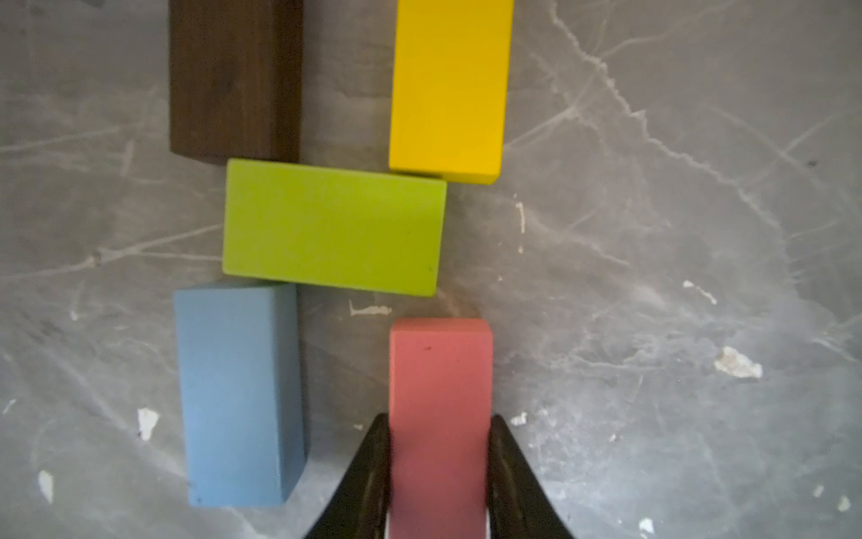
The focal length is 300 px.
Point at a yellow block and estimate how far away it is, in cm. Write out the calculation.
Position in the image: (450, 86)
Opposite edges: (393, 86), (507, 92)
Size in the image = √((507 − 393)² + (92 − 86)²) = 114 px
Actual size ≈ 3.0 cm
Depth = focal length × actual size ÷ size in the image = 300 × 3.0 ÷ 114 = 7.9 cm
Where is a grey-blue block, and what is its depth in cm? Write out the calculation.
Position in the image: (241, 391)
Opposite edges: (233, 280), (250, 506)
Size in the image = √((250 − 233)² + (506 − 280)²) = 227 px
Actual size ≈ 6.2 cm
Depth = focal length × actual size ÷ size in the image = 300 × 6.2 ÷ 227 = 8.2 cm
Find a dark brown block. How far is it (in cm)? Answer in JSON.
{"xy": [236, 79], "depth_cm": 8.0}
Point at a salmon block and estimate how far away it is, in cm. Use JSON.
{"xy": [441, 369], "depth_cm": 8.2}
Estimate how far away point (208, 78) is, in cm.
8.0
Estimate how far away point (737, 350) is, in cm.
9.5
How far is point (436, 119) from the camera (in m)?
0.08
